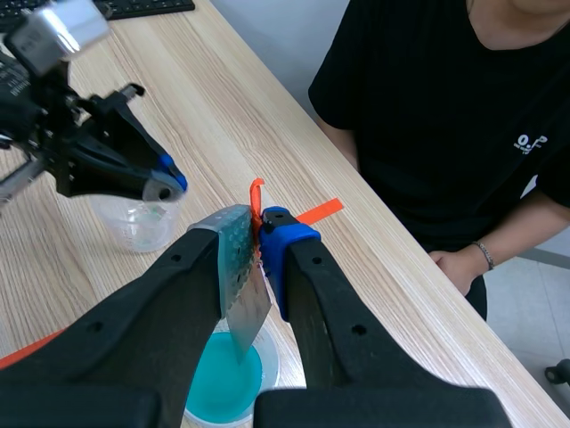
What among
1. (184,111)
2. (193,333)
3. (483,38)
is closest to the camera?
(193,333)

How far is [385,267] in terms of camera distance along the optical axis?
47.5 cm

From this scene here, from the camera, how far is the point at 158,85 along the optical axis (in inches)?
22.10

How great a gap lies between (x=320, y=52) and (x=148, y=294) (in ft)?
2.951

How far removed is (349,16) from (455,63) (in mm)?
166

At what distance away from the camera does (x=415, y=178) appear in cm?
58.9

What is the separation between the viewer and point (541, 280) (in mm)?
1433

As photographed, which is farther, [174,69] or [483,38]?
[174,69]

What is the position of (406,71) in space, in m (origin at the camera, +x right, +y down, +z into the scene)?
(0.159, -0.192, 0.475)

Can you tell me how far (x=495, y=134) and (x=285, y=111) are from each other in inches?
12.61

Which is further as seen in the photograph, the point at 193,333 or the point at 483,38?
the point at 483,38

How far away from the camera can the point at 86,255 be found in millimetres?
396

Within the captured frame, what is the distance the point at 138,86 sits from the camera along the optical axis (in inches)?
13.17

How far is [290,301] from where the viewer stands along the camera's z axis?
99 mm

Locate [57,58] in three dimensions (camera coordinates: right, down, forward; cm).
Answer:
(-14.0, -9.2, 20.7)

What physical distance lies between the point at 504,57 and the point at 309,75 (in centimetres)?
57.2

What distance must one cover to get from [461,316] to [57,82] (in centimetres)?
50.5

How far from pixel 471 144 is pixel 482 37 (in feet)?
0.482

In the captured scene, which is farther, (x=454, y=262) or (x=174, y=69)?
(x=454, y=262)

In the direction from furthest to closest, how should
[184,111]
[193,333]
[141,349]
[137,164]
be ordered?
[184,111] > [137,164] > [193,333] > [141,349]

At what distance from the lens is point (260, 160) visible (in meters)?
0.525

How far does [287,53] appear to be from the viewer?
86.7 cm

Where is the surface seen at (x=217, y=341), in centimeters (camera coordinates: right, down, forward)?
(-7.6, 13.4, 36.1)
